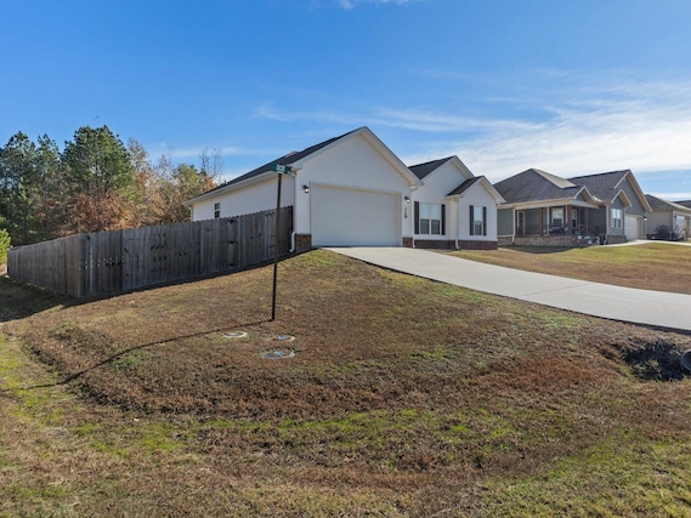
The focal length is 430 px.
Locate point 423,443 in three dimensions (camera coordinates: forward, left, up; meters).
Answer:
(3.74, -0.68, -1.62)

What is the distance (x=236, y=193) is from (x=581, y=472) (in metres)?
17.8

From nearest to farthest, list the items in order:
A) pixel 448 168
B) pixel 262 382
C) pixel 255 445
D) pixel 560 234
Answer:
pixel 255 445 → pixel 262 382 → pixel 448 168 → pixel 560 234

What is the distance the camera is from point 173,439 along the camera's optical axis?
397 centimetres

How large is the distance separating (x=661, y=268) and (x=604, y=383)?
49.5 feet

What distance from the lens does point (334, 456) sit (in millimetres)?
3606

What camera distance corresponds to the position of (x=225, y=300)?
9.14 m

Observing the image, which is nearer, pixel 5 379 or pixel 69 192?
pixel 5 379

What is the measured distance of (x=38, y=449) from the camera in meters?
3.76

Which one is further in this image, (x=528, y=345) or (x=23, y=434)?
(x=528, y=345)

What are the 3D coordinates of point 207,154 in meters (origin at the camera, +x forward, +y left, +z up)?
(36.68, 11.90, 8.98)

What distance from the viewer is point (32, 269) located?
1768cm

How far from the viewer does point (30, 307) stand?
12439 mm

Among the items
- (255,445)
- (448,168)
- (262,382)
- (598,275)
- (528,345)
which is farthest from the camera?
(448,168)

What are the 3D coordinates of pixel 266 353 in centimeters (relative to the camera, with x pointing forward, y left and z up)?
(584, 108, -130)

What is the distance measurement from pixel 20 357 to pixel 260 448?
5.66 meters

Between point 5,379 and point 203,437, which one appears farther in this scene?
point 5,379

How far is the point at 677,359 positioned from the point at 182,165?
38.2 meters

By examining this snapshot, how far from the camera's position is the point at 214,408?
14.9 ft

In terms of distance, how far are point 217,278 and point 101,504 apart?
9.64 m

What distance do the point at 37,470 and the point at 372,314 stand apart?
16.5ft

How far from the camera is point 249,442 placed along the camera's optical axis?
12.7ft

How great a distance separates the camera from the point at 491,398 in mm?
4493
